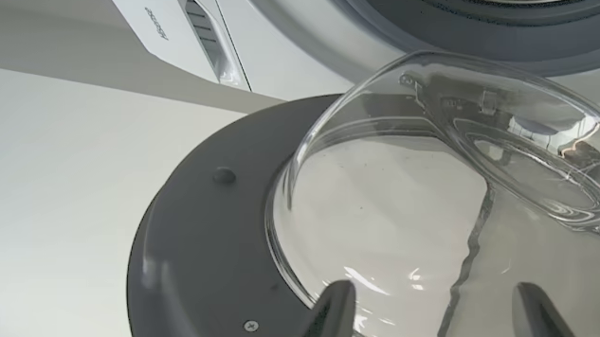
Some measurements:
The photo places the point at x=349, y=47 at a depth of 48.8 cm.
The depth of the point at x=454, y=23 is 44.4 cm.
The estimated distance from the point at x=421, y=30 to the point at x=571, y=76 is 15.2 cm.
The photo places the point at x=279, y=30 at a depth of 46.8 cm.
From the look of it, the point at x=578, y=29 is 40.0 cm from the camera.
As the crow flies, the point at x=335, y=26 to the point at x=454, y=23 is 11.4 cm.
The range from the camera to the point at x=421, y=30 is 44.2 cm.
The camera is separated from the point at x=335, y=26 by 46.8 cm.
